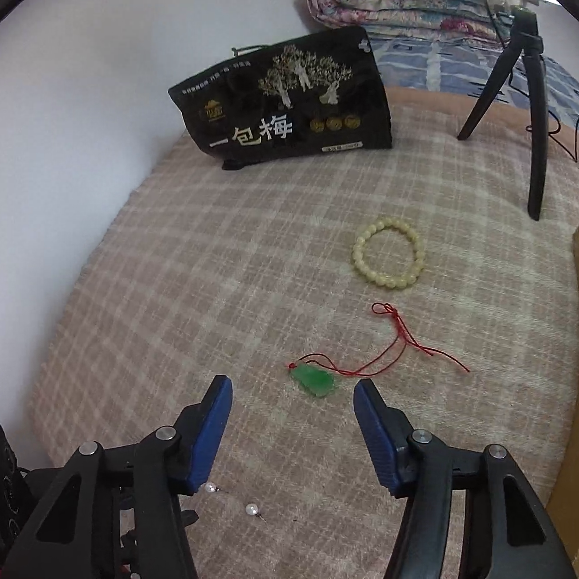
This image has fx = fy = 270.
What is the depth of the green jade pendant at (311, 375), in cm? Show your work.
Physical size ≈ 2.8 cm
Edge pixels: (299, 363), (329, 392)
Size in the image = √((329 - 299)² + (392 - 363)²) = 42 px
Depth = focal length × physical size / size in the image = 270 × 2.8 / 42 = 18.0 cm
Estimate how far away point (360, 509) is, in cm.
13.2
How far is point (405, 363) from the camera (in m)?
0.162
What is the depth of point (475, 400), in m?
0.135
